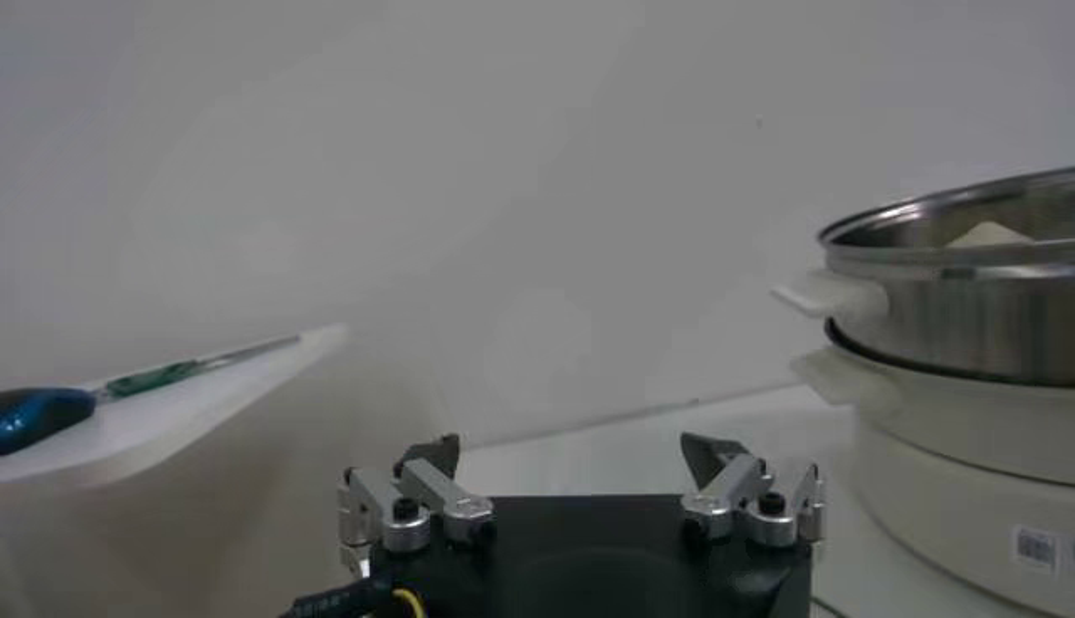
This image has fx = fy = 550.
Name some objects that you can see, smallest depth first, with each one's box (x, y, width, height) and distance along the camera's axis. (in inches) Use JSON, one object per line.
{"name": "white cutting board", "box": [0, 324, 348, 181], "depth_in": 12.7}
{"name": "blue handled screwdriver", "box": [0, 336, 301, 119], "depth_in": 14.3}

